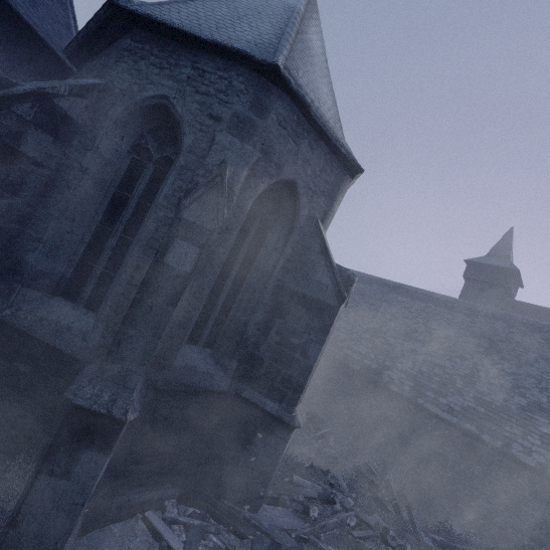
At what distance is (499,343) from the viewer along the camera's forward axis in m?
15.8

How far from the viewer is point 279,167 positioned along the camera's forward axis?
566cm

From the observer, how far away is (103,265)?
539 centimetres

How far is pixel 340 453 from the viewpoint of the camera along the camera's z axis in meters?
12.0

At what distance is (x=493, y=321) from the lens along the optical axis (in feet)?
57.8

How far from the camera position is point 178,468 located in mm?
5995

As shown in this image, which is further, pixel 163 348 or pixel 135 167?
pixel 135 167

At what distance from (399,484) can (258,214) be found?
10872 mm

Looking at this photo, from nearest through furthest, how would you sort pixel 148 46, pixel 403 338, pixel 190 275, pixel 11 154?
1. pixel 190 275
2. pixel 11 154
3. pixel 148 46
4. pixel 403 338

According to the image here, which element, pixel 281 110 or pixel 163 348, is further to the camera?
pixel 281 110

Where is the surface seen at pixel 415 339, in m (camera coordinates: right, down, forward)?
(7.45, 3.39, 16.94)

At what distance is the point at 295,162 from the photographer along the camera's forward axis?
19.3 ft

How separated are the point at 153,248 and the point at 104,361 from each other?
175 cm

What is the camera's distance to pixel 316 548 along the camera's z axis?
6.42 meters

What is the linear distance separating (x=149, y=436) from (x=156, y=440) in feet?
0.70

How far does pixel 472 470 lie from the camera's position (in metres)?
11.5

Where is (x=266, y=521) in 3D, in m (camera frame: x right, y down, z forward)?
(-0.14, 4.34, 5.71)

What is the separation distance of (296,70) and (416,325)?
1586 cm

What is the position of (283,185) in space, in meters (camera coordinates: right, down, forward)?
(0.15, -1.71, 6.10)

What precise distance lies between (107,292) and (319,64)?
653cm

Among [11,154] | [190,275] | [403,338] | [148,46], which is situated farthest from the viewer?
[403,338]

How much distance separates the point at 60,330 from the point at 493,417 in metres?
14.3
